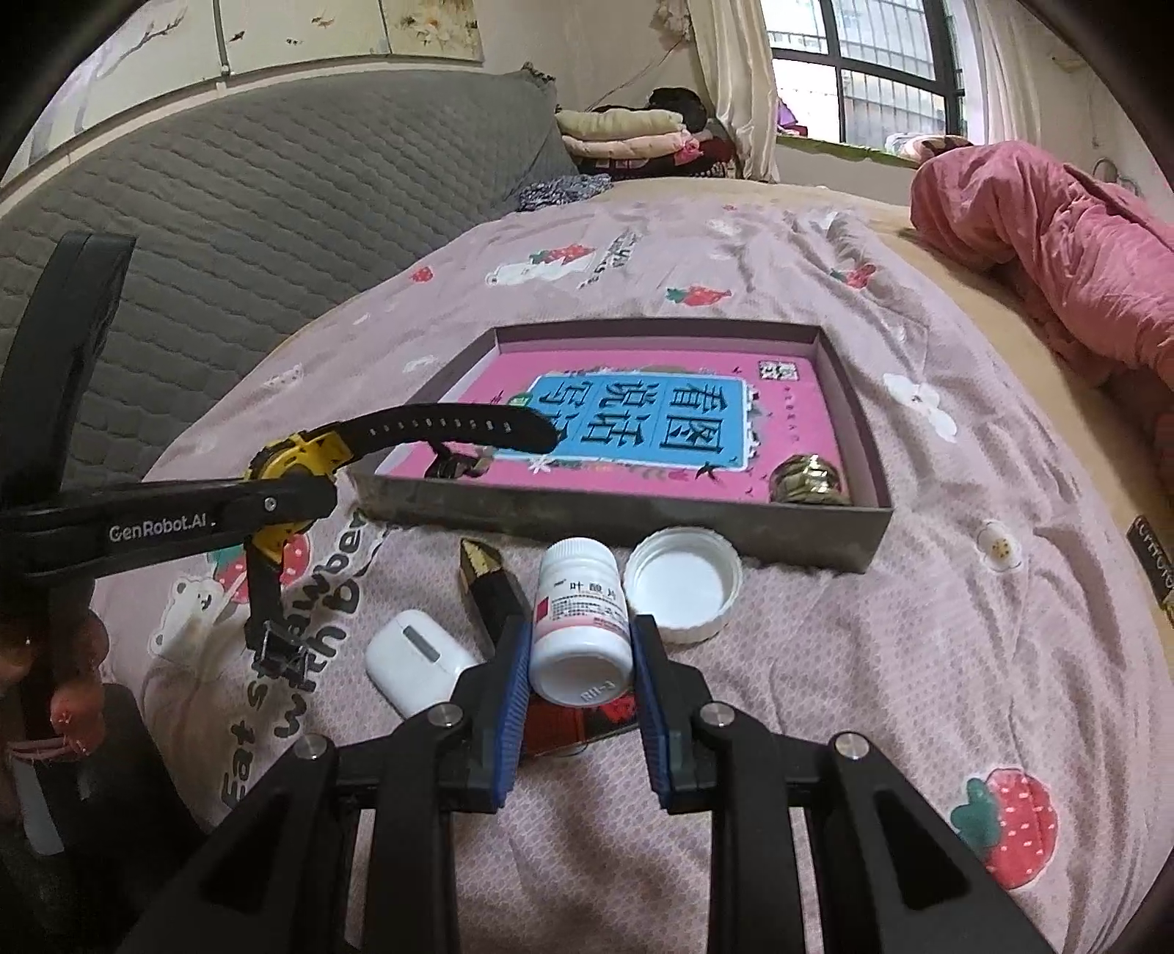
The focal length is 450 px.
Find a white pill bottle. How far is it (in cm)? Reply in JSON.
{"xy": [580, 657], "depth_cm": 10.1}
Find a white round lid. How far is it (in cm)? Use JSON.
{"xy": [682, 577], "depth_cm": 19.3}
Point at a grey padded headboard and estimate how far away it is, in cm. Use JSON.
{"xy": [271, 203], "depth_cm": 50.6}
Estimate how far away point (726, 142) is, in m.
1.67
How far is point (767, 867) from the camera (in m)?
0.04
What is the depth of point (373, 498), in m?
0.26
